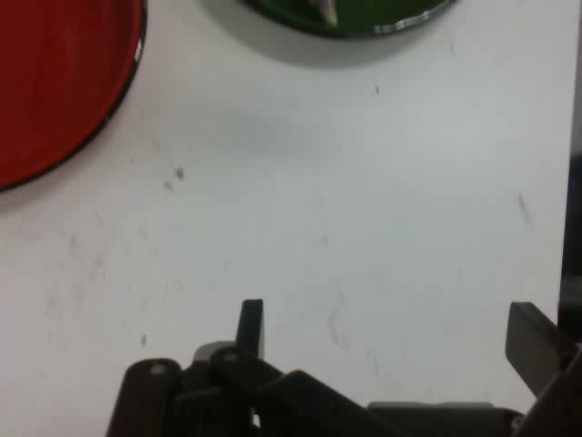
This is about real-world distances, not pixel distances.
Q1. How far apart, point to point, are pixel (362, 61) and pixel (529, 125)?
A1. Around 13.1 centimeters

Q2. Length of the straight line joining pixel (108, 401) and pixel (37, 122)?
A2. Around 19.1 centimeters

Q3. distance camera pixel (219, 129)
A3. Around 38.8 centimeters

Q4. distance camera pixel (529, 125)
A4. Around 40.6 centimeters

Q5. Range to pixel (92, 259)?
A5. Around 37.2 centimeters

